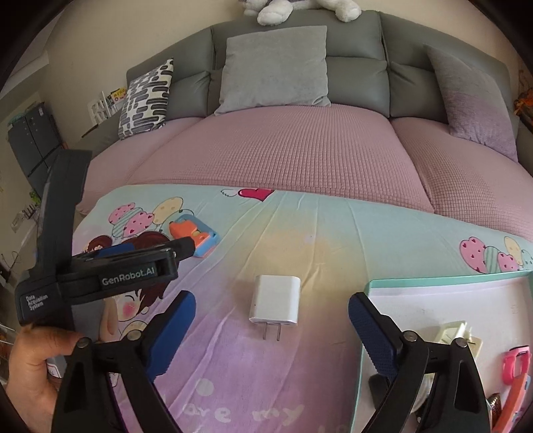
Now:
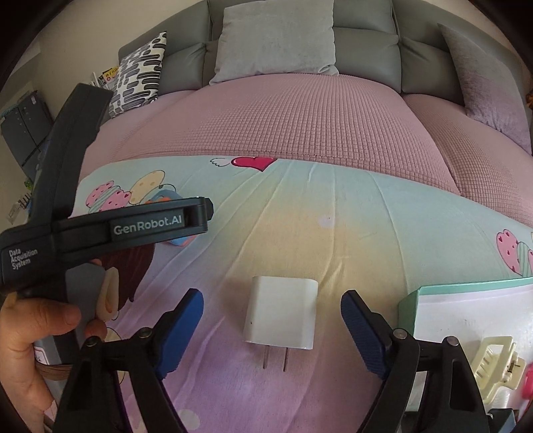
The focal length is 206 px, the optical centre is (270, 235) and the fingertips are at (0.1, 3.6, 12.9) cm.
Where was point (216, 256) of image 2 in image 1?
[229, 264]
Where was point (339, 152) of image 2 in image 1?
[325, 182]
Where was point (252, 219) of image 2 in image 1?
[255, 238]
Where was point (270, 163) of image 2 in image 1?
[269, 194]
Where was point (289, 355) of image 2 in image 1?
[281, 331]
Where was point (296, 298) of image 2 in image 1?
[285, 290]
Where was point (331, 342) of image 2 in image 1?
[312, 322]
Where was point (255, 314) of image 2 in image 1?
[257, 301]
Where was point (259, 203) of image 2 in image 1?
[260, 226]
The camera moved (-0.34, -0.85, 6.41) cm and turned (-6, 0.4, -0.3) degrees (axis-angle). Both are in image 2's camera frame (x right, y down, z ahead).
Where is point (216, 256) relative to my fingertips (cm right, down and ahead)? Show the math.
In image 1: (229, 264)
Lens distortion: small
With the camera's turn undone = (229, 264) rotated by (6, -0.4, 0.3) degrees = (228, 242)
Disparity in y = 242 - 256 = -14 px
Pixels from centre = 242 - 235 = 7 px
Depth = (focal length · move down - pixels from centre · move ahead) / disparity = (206 · (-0.85) - 7 · 6.41) / (-14) = (-175.1 - 44.87) / (-14) = -219.97 / (-14) = 15.7 cm
Right of the camera = (x - centre x) · depth / focal length = (216 - 270) · 15.7 / 206 = -4.1 cm
Down from the camera = (y - centre y) · depth / focal length = (256 - 235) · 15.7 / 206 = 1.6 cm
From the fingertips = (right, down, depth) - fingertips = (-4.1, 1.6, 15.7) - (0.1, 3.6, 12.9) = (-4.2, -2.0, 2.8) cm
If I closed now, would that point be between the fingertips? no
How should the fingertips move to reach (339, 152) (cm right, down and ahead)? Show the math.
In image 1: (325, 182)
Lens distortion: too large to triangulate
Depth ≈ 23.6 cm
Right of the camera ≈ 8.9 cm
Down from the camera ≈ -10.6 cm
From the fingertips = (right, down, depth) - fingertips = (8.9, -10.6, 23.6) - (0.1, 3.6, 12.9) = (8.8, -14.2, 10.7) cm
If I closed now, would that point be between the fingertips? no
